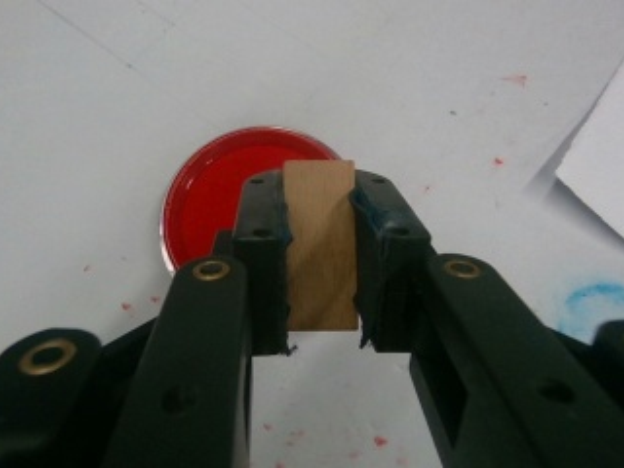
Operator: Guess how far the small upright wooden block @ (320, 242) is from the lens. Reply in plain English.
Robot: The estimated depth of the small upright wooden block @ (320, 242) from the camera is 10.3 cm.
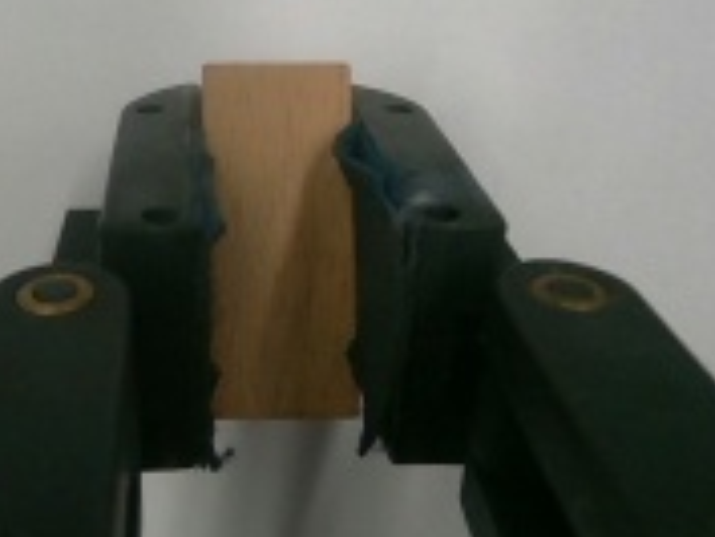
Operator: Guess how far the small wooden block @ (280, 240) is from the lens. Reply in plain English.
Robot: The estimated depth of the small wooden block @ (280, 240) from the camera is 9.7 cm.
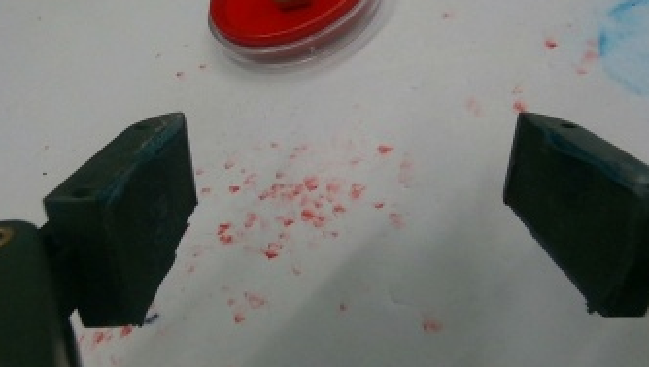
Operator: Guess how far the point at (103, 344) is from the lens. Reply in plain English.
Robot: The estimated depth of the point at (103, 344) from the camera is 13.7 cm.
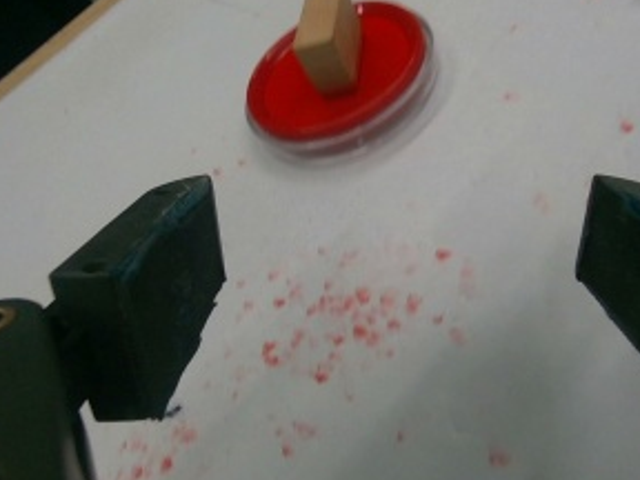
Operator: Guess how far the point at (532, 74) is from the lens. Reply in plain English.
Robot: The estimated depth of the point at (532, 74) from the camera is 16.4 cm.
